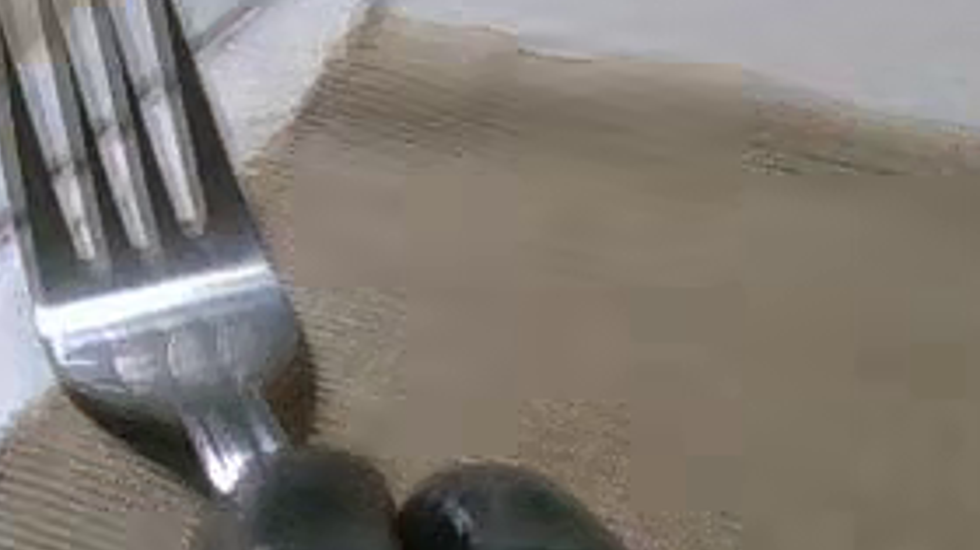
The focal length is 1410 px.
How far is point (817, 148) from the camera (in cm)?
16.7
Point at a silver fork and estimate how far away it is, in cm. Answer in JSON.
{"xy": [166, 324], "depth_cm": 14.3}
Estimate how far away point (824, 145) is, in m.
0.168
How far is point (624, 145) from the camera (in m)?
0.170
